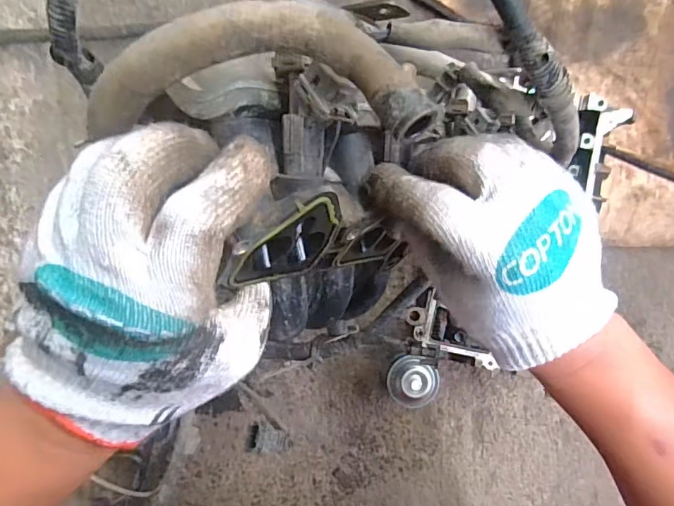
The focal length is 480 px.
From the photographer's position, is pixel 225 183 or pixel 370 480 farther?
pixel 370 480

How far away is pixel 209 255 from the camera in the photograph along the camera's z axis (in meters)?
0.197

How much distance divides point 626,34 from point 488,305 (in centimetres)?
69.4

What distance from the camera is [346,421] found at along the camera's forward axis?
0.652 meters

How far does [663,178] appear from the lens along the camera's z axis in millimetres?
664

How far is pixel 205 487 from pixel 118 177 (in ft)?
1.902

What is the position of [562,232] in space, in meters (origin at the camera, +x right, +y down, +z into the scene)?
(0.111, -0.010, 0.226)

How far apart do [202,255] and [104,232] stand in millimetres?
34

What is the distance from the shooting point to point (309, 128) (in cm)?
22.4

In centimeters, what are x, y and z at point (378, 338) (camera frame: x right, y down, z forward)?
(3.7, 7.4, 40.6)

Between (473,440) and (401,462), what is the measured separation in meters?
0.107

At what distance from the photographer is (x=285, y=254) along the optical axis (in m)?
0.255

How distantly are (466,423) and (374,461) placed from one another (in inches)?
5.43

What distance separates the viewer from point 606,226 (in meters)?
0.660

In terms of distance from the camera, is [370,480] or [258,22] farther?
[370,480]

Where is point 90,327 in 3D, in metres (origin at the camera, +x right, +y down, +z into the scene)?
(-0.094, 0.030, 0.201)

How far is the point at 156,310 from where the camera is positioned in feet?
0.643

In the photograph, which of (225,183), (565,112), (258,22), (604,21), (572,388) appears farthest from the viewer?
(604,21)

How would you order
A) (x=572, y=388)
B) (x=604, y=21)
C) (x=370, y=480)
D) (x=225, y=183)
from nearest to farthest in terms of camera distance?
(x=225, y=183) < (x=572, y=388) < (x=370, y=480) < (x=604, y=21)

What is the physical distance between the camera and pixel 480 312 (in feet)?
0.806

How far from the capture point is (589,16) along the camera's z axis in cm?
71.9

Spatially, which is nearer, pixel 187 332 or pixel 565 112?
pixel 187 332

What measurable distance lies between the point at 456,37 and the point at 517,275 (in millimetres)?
106
